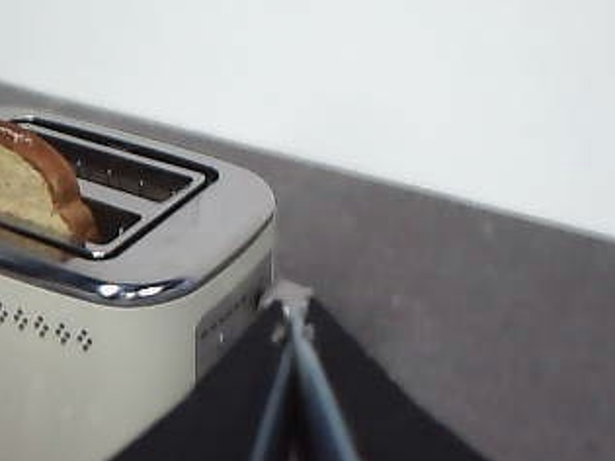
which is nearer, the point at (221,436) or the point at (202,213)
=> That's the point at (221,436).
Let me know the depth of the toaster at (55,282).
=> Approximately 44.3 cm.
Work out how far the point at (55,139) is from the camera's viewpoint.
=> It's 56.1 cm away.
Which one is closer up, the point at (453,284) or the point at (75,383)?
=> The point at (75,383) is nearer.
